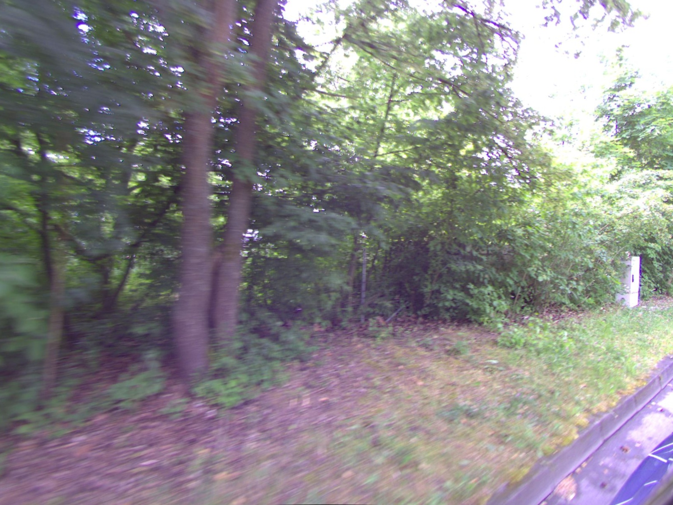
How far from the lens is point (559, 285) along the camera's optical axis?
25.6ft

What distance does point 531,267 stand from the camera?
21.6 feet

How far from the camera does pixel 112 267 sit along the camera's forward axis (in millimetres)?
4062

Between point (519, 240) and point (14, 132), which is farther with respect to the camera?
point (519, 240)

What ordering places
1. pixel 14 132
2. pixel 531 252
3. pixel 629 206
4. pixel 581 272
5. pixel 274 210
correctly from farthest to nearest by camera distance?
pixel 629 206, pixel 581 272, pixel 531 252, pixel 274 210, pixel 14 132

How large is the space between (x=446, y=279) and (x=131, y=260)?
15.4 ft

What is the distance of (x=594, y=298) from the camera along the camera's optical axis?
8058 millimetres

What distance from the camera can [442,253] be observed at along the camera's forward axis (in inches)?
280

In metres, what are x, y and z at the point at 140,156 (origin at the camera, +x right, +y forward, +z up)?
(-1.43, 3.00, 0.67)

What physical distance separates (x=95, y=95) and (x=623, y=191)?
1010 cm

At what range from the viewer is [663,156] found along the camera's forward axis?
11249 mm

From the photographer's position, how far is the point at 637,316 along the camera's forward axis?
7.19 meters

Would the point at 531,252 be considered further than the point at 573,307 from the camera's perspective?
No

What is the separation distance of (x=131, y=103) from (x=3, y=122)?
2.23 feet

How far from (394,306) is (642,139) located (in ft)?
31.6

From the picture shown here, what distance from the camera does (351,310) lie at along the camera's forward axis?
6.59 metres

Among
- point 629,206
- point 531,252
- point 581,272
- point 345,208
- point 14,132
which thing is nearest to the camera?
point 14,132

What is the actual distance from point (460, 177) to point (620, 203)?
4.53 meters

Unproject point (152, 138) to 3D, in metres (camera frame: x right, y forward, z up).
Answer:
(-1.40, 3.12, 0.83)

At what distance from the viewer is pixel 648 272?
11.4 metres

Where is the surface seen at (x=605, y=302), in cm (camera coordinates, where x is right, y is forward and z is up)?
(565, 893, -102)

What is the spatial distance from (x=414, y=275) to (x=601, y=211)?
173 inches
